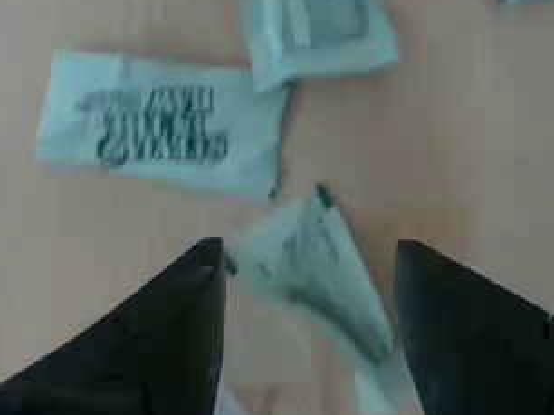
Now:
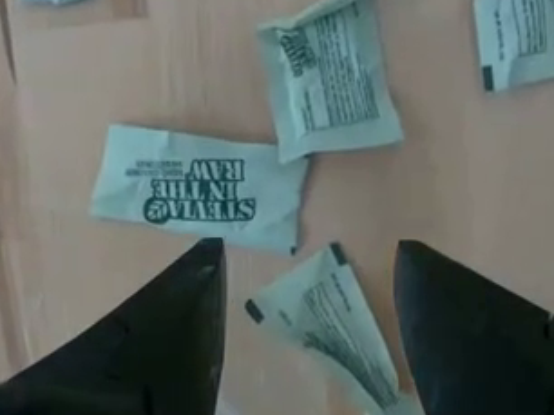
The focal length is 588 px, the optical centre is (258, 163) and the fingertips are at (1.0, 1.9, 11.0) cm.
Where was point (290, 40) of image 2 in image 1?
out of view
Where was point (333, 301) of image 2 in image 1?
[319, 249]
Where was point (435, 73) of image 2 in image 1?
out of view
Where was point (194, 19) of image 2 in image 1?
out of view
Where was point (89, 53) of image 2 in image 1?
out of view
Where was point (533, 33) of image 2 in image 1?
out of view
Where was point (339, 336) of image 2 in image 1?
[325, 289]
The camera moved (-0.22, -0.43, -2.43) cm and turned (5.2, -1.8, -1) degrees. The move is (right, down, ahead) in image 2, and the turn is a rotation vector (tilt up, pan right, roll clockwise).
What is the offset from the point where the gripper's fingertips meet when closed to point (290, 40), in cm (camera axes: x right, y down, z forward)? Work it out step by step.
In image 1: out of view, so can't triangulate
Estimated depth ~ 16.3 cm
Right of the camera = (x - centre x) * depth / focal length = (290 - 258) * 16.3 / 588 = 0.9 cm
Down from the camera = (y - centre y) * depth / focal length = (40 - 163) * 16.3 / 588 = -3.4 cm
Offset = (right, down, depth) - fingertips = (0.9, -3.4, 16.3) - (1.0, 1.9, 11.0) = (-0.1, -5.3, 5.3) cm
If I closed now, would that point be between the fingertips? no
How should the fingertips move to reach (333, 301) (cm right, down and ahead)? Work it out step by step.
In image 1: (319, 249)
Lens distortion: small
Corrected for the turn = (319, 249) rotated by (-5.2, 1.8, 1) degrees = (337, 306)
Parallax in y = 306 - 301 = 5 px, too small to triangulate
Estimated depth ~ 17.2 cm
Right of the camera = (x - centre x) * depth / focal length = (333 - 258) * 17.2 / 588 = 2.2 cm
Down from the camera = (y - centre y) * depth / focal length = (301 - 163) * 17.2 / 588 = 4.0 cm
Offset = (right, down, depth) - fingertips = (2.2, 4.0, 17.2) - (1.0, 1.9, 11.0) = (1.2, 2.1, 6.2) cm
If I closed now, would that point be between the fingertips? no
